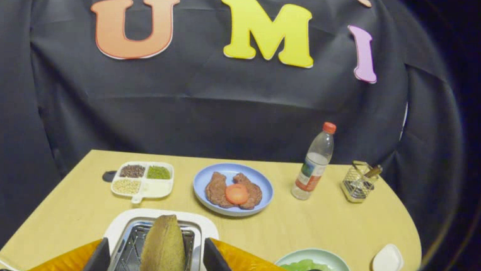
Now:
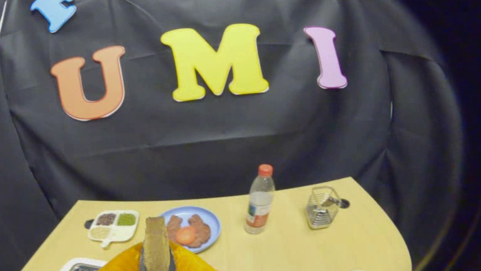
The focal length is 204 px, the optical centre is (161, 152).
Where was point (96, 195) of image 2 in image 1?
[111, 146]
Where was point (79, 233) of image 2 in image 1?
[98, 186]
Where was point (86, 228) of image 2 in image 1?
[106, 181]
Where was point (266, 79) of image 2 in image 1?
[312, 57]
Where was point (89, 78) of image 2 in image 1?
[135, 19]
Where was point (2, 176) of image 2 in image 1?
[3, 115]
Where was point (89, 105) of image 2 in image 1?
[128, 44]
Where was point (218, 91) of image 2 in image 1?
[268, 56]
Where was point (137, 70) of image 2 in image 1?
[190, 20]
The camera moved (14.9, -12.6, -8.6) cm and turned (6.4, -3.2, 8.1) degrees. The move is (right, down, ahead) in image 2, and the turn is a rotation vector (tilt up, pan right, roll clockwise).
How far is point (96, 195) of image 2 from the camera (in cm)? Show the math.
Match in image 1: (111, 146)
Lens distortion: too large to triangulate
Estimated depth: about 87.5 cm
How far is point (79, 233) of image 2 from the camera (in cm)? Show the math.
Match in image 1: (98, 186)
Lens distortion: too large to triangulate
Estimated depth: about 58.2 cm
